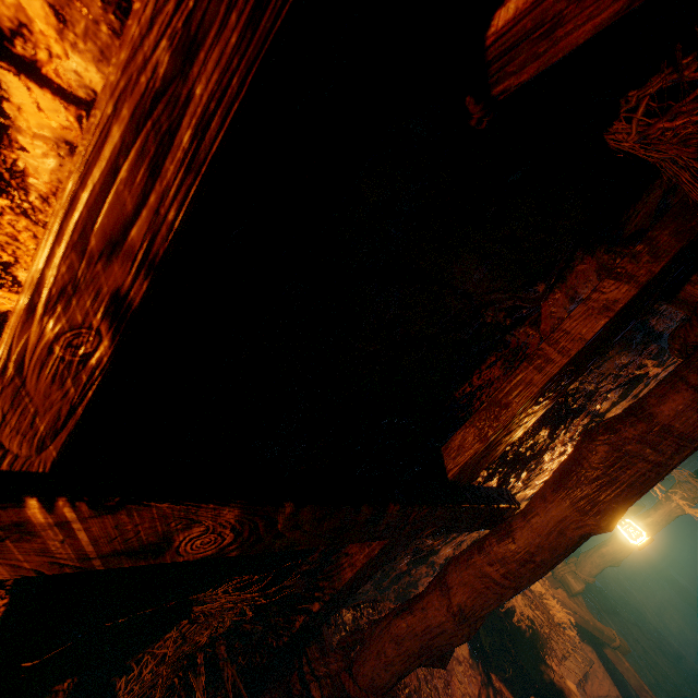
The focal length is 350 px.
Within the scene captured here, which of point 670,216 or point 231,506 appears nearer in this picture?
point 231,506

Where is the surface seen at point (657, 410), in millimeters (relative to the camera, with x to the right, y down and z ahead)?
(1620, 324, 1835)

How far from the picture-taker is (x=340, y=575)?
7.36 feet

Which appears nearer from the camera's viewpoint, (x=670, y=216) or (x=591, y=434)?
(x=670, y=216)

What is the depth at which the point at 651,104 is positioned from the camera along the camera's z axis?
1.03 m

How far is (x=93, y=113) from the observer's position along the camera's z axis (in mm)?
479

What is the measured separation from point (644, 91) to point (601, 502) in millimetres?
1887

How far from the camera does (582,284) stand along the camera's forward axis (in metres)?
2.11

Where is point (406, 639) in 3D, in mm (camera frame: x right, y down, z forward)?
(391, 1984, 2383)

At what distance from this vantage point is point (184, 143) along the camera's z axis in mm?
529

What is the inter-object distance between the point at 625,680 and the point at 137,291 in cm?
1005

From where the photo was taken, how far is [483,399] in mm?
2393

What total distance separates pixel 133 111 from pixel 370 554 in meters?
2.33

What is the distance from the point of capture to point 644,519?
6281mm

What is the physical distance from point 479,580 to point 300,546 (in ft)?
4.83

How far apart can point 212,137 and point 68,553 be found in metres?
0.99

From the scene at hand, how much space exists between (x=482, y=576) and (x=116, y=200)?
8.57 feet

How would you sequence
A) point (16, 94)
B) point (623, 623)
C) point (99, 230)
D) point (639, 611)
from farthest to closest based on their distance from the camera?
point (639, 611) > point (623, 623) > point (16, 94) > point (99, 230)

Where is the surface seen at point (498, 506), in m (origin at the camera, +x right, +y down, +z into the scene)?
(0.97, 1.01, 2.25)

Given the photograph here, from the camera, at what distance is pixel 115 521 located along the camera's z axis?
848 mm

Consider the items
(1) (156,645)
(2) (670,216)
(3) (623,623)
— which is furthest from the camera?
(3) (623,623)

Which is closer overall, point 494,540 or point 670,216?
point 670,216

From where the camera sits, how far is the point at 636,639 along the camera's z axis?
8.00 m
